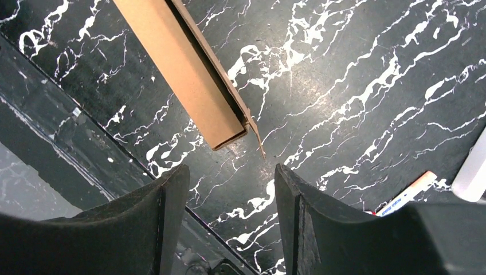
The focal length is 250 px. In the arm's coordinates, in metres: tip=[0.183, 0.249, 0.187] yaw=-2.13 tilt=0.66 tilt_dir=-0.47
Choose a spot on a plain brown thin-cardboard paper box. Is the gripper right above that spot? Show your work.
Plain brown thin-cardboard paper box: pixel (159, 19)
Where the gripper would land: (245, 125)
Offset right in the picture ≈ -0.051 m
Offset up in the picture ≈ 0.094 m
Picture right, in the arm's axes = (cos(yaw), sin(yaw)) = (cos(-2.13), sin(-2.13)) = (-0.531, -0.848)
Picture up, in the arm's axes = (-sin(yaw), cos(yaw)) = (0.848, -0.531)
Move = offset right × picture right + offset up × picture up = -0.051 × (-0.531, -0.848) + 0.094 × (0.848, -0.531) = (0.107, -0.007) m
New position = tip + move = (0.183, 0.249) + (0.107, -0.007) = (0.290, 0.242) m
Length of the move = √(0.107² + (-0.007)²) = 0.107 m
Lined up (within 0.02 m)? 0.107 ≥ 0.02, so no
